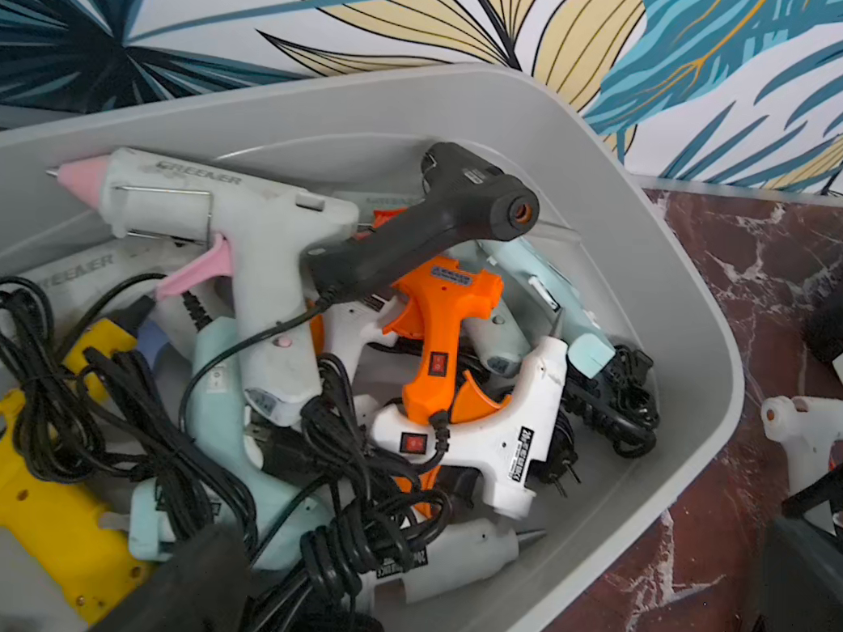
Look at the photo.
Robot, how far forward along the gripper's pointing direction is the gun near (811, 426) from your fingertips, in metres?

0.256 m.

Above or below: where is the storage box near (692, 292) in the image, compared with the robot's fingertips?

Above.

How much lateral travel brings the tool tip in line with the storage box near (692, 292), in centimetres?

Right 14.5 cm.

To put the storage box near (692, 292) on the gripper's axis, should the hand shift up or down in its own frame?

Down.

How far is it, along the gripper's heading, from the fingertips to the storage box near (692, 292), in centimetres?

28.7 cm.

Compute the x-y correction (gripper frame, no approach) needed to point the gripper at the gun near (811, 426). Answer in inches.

Right 9.6 in and down 9.1 in.

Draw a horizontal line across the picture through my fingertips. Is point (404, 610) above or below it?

Below.

